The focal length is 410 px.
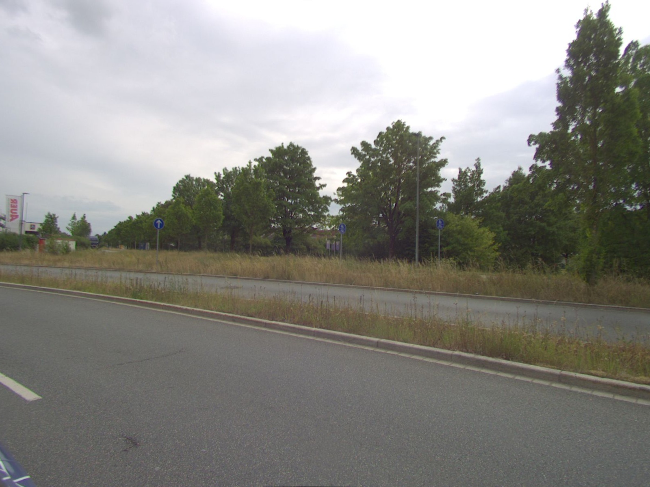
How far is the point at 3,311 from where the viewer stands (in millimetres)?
8898

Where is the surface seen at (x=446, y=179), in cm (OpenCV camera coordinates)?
(755, -391, 2554)

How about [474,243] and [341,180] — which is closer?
[474,243]

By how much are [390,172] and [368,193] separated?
2032 millimetres

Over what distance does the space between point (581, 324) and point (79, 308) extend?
35.0ft

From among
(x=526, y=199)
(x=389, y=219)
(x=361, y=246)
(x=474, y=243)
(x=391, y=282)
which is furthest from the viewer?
(x=526, y=199)

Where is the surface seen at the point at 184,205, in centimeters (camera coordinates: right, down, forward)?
(-1844, -477, 5243)

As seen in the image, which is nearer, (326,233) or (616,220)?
(326,233)

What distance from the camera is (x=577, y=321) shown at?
836 cm

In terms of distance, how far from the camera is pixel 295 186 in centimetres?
3843

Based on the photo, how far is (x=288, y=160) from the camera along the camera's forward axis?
38836 millimetres

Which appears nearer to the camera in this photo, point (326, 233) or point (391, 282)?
point (391, 282)

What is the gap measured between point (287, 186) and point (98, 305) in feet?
104

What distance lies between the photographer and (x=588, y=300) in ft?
34.1

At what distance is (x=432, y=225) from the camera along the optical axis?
2800cm

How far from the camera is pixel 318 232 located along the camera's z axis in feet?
131

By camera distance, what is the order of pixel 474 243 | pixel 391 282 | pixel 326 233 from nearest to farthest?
pixel 391 282 < pixel 474 243 < pixel 326 233

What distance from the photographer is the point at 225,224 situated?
1991 inches

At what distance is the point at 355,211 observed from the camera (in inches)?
1153

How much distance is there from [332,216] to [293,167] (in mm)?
7309

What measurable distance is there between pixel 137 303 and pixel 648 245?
1686cm

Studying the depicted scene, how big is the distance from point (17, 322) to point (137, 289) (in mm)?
3519

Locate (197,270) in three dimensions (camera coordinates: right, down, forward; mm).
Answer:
(-6129, 1284, 19309)
